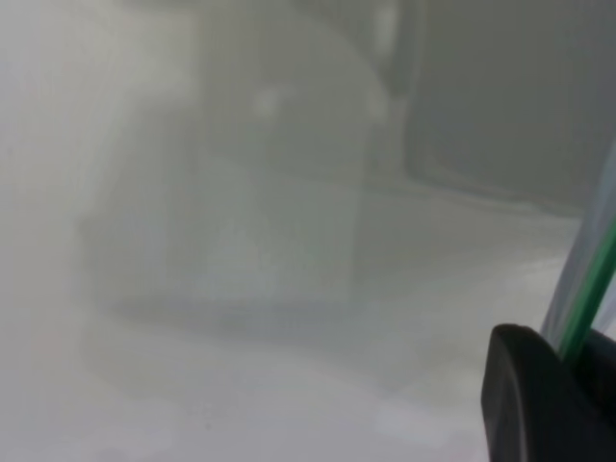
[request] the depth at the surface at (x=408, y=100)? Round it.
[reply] 19 cm
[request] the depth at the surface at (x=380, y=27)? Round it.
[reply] 17 cm
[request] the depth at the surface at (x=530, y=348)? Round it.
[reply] 11 cm
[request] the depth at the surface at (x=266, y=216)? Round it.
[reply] 20 cm
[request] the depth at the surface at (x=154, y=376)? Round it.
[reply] 22 cm
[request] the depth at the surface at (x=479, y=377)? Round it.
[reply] 25 cm
